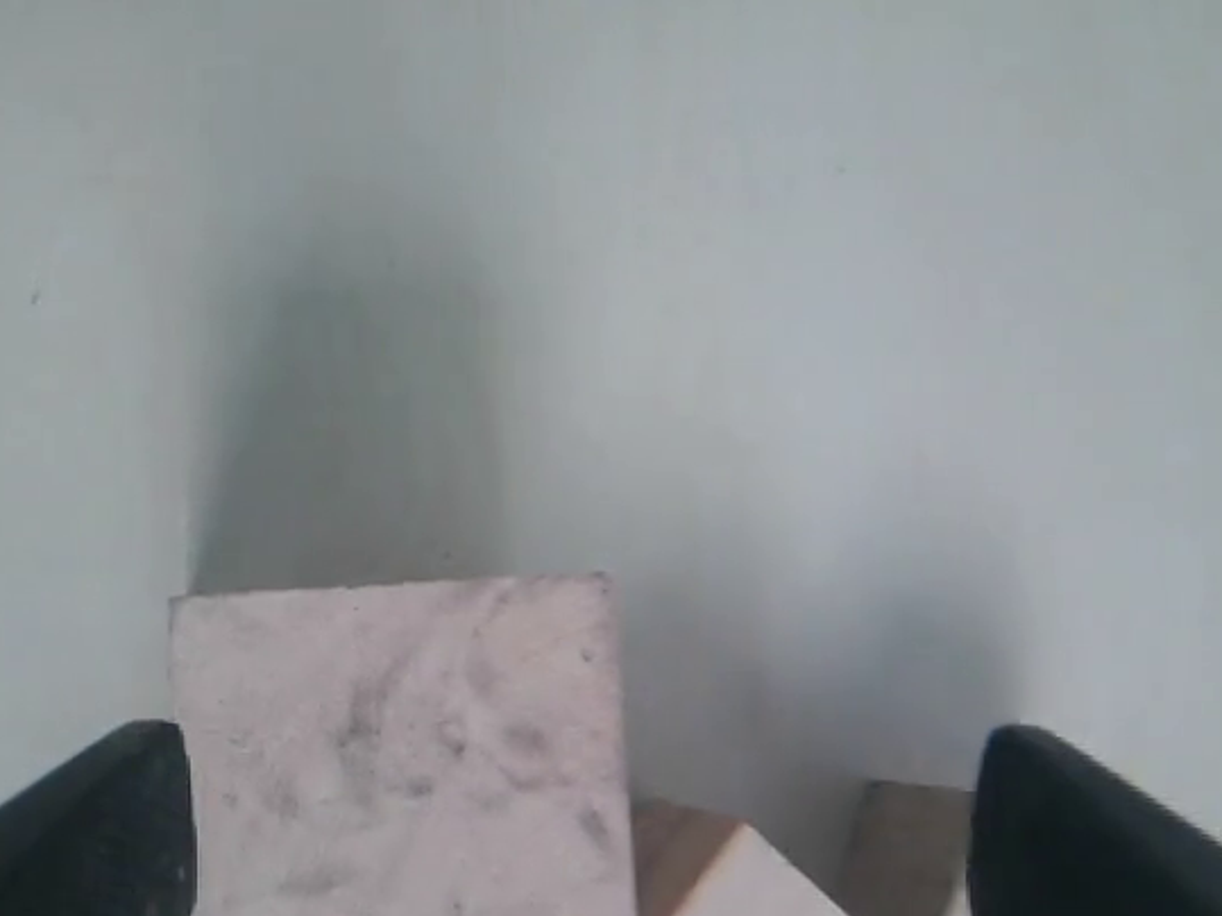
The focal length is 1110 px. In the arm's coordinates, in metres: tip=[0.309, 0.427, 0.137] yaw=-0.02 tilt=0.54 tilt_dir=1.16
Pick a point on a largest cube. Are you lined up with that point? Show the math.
Largest cube: pixel (400, 799)
Spot straight below the gripper: (470, 739)
Gap right in the picture ≈ -0.012 m
Gap up in the picture ≈ -0.010 m
Picture right, in the arm's axes = (cos(yaw), sin(yaw)) = (cos(-0.02), sin(-0.02)) = (1.000, -0.020)
Picture up, in the arm's axes = (-sin(yaw), cos(yaw)) = (0.020, 1.000)
Move = gap right × picture right + gap up × picture up = -0.012 × (1.000, -0.020) + (-0.010) × (0.020, 1.000) = (-0.012, -0.010) m
New position = tip + move = (0.309, 0.427) + (-0.012, -0.010) = (0.297, 0.417) m
Distance to move = √((-0.012)² + (-0.010)²) = 0.016 m
Lined up (within 0.02 m)? 0.016 < 0.02, so yes
